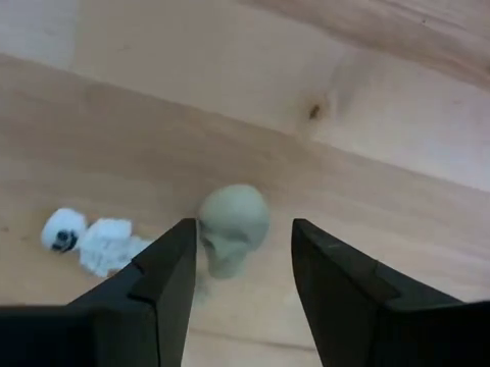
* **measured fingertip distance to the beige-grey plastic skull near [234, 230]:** 0.8 cm
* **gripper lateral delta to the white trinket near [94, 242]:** Left: 5.0 cm
